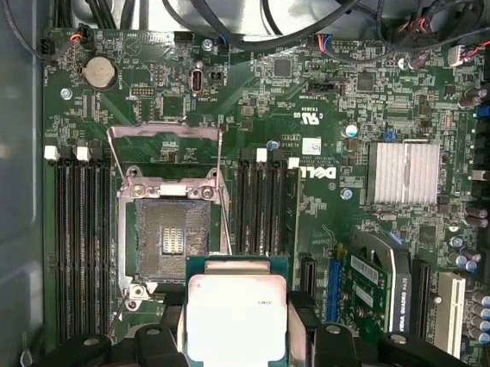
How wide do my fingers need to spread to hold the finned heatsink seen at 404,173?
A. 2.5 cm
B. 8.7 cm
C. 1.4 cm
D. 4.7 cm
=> D. 4.7 cm
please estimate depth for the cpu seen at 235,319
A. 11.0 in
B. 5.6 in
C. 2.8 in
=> B. 5.6 in
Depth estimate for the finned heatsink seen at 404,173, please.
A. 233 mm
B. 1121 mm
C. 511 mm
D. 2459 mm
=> A. 233 mm
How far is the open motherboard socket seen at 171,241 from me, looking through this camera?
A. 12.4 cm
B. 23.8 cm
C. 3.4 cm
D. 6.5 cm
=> B. 23.8 cm
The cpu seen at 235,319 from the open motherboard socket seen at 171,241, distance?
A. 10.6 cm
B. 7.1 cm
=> A. 10.6 cm
